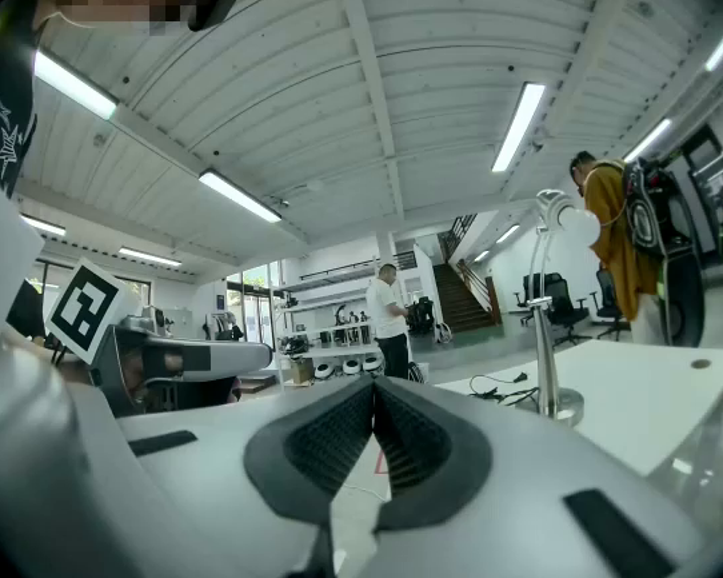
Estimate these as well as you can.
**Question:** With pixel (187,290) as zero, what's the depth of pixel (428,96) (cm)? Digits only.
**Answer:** -275

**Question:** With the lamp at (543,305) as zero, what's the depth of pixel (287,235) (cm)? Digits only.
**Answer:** 298

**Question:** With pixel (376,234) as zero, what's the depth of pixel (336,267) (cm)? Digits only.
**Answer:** 91

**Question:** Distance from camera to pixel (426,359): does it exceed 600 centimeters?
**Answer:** No

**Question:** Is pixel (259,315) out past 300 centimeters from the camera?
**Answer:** Yes

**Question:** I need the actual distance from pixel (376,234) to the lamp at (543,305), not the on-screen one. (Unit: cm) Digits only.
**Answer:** 334

